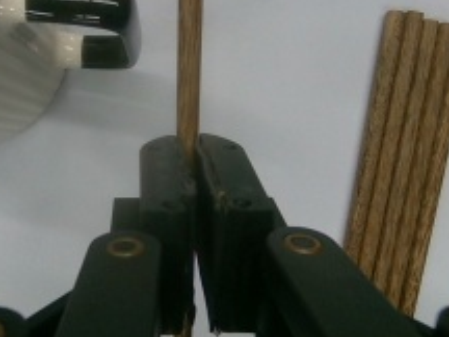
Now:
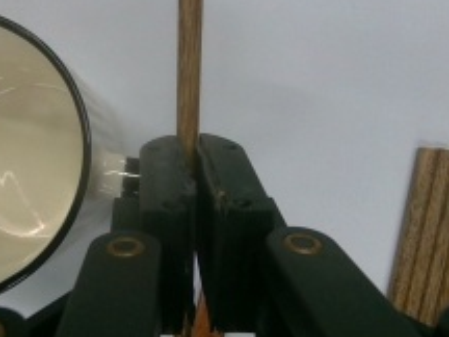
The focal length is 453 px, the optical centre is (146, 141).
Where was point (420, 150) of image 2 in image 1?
[388, 14]
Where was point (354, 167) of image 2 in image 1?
[316, 39]
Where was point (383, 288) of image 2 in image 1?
[351, 166]
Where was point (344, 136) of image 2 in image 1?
[304, 6]
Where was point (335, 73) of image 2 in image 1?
out of view
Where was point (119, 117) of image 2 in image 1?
hidden
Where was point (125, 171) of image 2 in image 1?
out of view
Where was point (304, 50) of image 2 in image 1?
out of view
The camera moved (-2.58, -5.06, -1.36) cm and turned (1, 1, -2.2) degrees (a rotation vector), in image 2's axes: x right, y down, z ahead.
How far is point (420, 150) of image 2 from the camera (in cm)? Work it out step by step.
Match in image 1: (388, 14)
Lens distortion: small
Without the rotation = (388, 14) rotated by (-1, -1, 2.2) degrees = (381, 33)
Parallax in y = 33 - 150 = -117 px
Pixels from centre = 33 - 141 = -108 px
Depth = (focal length · move down - pixels from centre · move ahead) / parallax = (453 · (-5.06) - (-108) · (-1.36)) / (-117) = (-2292.18 - 146.88) / (-117) = -2439.06 / (-117) = 20.8 cm
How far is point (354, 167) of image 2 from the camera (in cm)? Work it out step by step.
Match in image 1: (316, 39)
Lens distortion: small
Without the rotation = (316, 39) rotated by (-1, -1, 2.2) degrees = (310, 54)
Parallax in y = 54 - 167 = -113 px
Pixels from centre = 54 - 141 = -87 px
Depth = (focal length · move down - pixels from centre · move ahead) / parallax = (453 · (-5.06) - (-87) · (-1.36)) / (-113) = (-2292.18 - 118.32) / (-113) = -2410.5 / (-113) = 21.3 cm
